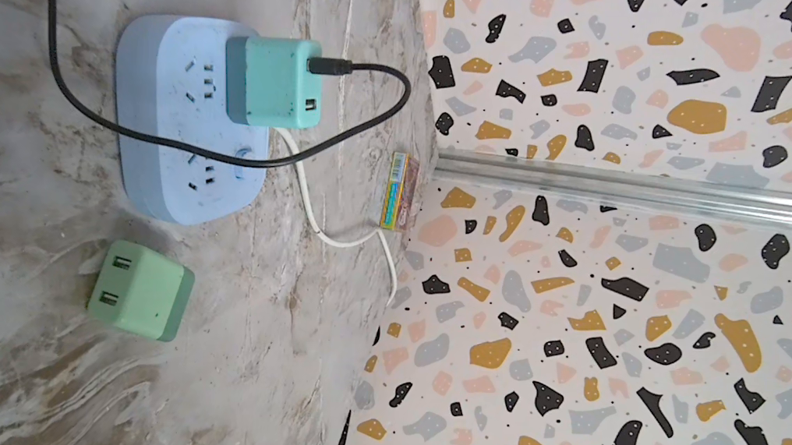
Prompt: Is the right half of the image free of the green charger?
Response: yes

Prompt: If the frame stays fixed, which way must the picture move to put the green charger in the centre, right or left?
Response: right

